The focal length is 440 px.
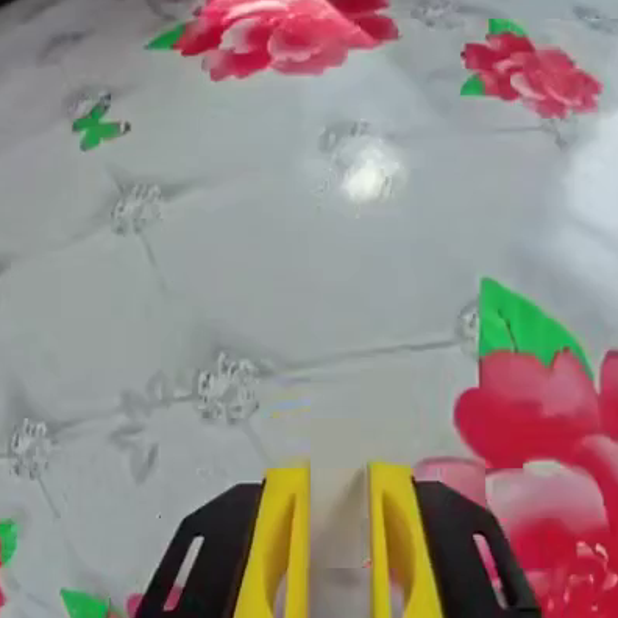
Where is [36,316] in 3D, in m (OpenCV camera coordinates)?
(-0.149, -0.007, 0.223)

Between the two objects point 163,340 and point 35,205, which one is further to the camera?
point 35,205

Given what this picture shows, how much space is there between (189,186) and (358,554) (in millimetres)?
198

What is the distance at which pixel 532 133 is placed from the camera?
0.217m

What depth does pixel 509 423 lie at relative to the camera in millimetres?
165

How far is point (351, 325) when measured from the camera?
190 mm

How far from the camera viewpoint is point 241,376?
7.45 inches

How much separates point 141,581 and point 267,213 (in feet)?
0.599

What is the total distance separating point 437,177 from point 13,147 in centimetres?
28.3

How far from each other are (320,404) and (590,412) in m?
0.116

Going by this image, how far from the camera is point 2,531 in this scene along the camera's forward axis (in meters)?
0.183

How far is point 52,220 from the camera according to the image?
0.806 ft

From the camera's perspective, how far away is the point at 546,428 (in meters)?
0.162

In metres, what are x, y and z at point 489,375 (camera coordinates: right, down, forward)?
(0.074, 0.024, 0.173)

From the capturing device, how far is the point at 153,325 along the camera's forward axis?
20.6cm

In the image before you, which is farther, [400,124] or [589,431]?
[400,124]

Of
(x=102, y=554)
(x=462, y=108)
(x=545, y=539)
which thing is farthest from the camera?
(x=462, y=108)

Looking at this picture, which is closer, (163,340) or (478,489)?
(478,489)

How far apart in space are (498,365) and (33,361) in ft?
0.752

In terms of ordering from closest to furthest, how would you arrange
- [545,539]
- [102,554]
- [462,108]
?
1. [545,539]
2. [102,554]
3. [462,108]

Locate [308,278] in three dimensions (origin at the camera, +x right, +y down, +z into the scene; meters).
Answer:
(0.000, -0.014, 0.201)

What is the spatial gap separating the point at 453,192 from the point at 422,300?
0.059 meters

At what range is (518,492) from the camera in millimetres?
154
